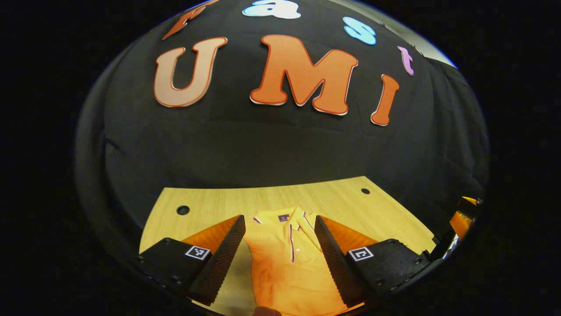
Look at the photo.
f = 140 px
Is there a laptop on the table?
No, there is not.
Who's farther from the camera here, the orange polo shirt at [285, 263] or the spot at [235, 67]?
spot at [235, 67]
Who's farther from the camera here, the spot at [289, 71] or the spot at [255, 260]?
spot at [289, 71]
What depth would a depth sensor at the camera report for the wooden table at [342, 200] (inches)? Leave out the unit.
22.3
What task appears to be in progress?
Handling or folding a shirt
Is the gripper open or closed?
The gripper is open.
